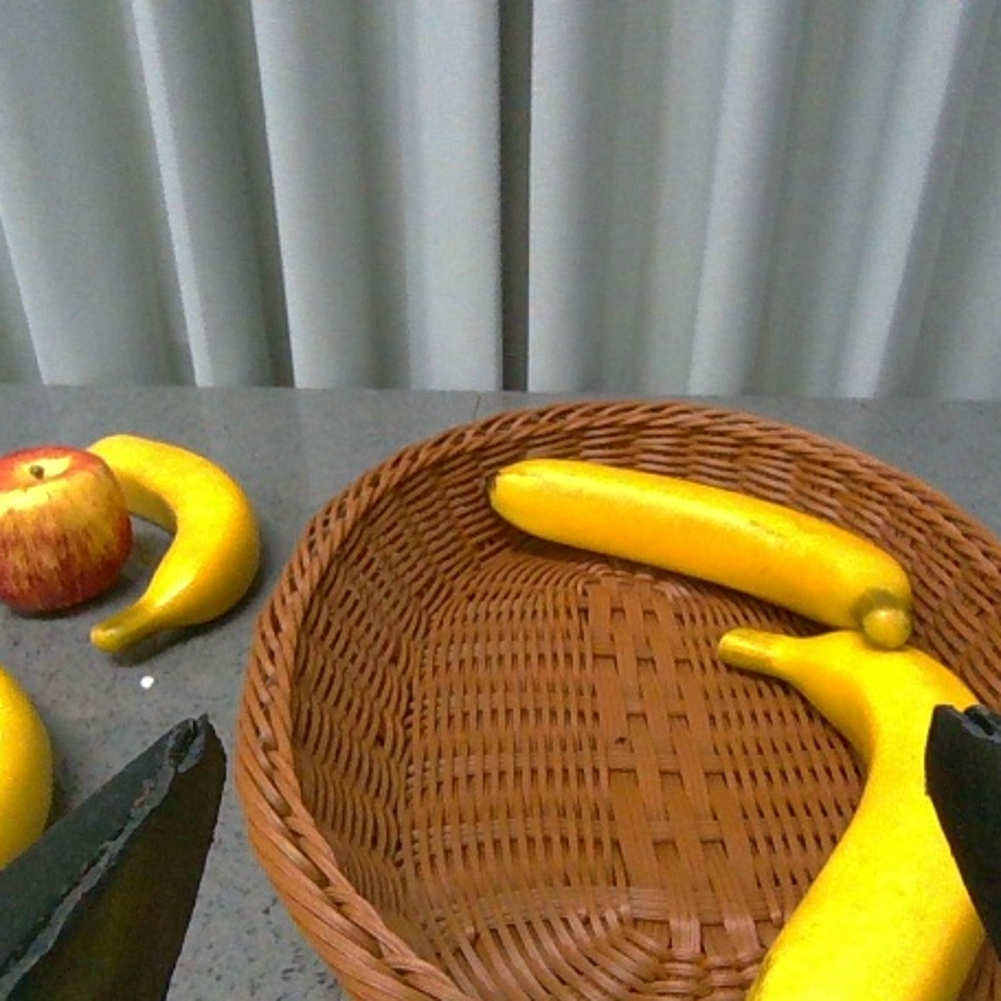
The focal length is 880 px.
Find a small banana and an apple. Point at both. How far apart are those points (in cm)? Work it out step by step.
Small banana: at (863, 971), depth: about 19.2 cm
Apple: at (45, 516), depth: about 36.8 cm
Gap in the image plane: about 28.8 cm
Depth gap = 36.8 - 19.2 = 17.6 cm
Distance = sqrt(gap in the image plane^2 + depth gap^2) = sqrt(28.8^2 + 17.6^2) = 33.8 cm
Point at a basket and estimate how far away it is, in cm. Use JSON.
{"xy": [543, 824], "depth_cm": 27.6}
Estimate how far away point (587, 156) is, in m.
0.57
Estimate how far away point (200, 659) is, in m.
0.37
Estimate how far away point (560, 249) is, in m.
0.60
